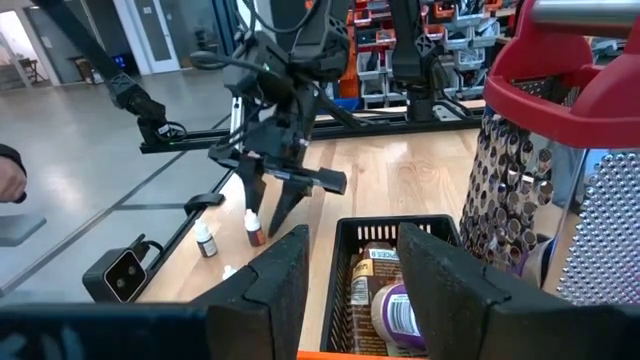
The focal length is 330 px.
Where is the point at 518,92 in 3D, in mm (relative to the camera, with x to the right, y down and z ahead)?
(119, -54, 193)

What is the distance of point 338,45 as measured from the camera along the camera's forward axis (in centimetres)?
42.4

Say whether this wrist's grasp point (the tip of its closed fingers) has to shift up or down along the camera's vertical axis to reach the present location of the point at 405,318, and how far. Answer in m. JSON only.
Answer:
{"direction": "down", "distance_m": 0.076}

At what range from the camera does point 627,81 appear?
13.8 cm

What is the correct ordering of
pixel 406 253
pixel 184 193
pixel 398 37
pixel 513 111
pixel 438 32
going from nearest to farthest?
pixel 406 253 → pixel 513 111 → pixel 398 37 → pixel 438 32 → pixel 184 193

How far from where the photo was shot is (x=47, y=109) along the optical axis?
5.302 meters

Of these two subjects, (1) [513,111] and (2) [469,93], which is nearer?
(1) [513,111]

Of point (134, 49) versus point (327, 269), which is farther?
point (134, 49)

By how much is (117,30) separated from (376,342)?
624.5cm

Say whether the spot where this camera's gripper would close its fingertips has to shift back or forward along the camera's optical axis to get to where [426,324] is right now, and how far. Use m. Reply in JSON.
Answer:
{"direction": "back", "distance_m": 0.026}

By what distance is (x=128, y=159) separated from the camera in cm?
326.3

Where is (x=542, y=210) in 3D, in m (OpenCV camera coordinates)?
(0.126, 0.017, 0.182)

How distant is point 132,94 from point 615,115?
2.591 ft

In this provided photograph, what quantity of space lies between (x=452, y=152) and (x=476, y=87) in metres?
1.771

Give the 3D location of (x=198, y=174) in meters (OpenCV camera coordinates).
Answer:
(-1.053, -0.059, 2.752)

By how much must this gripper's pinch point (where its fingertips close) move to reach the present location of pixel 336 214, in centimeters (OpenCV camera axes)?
(1.0, 2.7, 33.5)

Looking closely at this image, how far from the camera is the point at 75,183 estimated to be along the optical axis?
288.7cm

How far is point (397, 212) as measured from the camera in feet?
1.407

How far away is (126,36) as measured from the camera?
505.4 cm

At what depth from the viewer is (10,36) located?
4656 millimetres

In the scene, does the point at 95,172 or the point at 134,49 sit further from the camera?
the point at 134,49

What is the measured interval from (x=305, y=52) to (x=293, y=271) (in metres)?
0.388

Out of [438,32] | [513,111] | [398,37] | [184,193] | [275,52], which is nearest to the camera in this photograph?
[513,111]

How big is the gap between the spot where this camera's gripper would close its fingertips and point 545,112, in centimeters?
13.3

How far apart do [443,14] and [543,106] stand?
2108mm

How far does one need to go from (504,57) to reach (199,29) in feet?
19.116

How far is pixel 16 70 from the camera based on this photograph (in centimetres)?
477.9
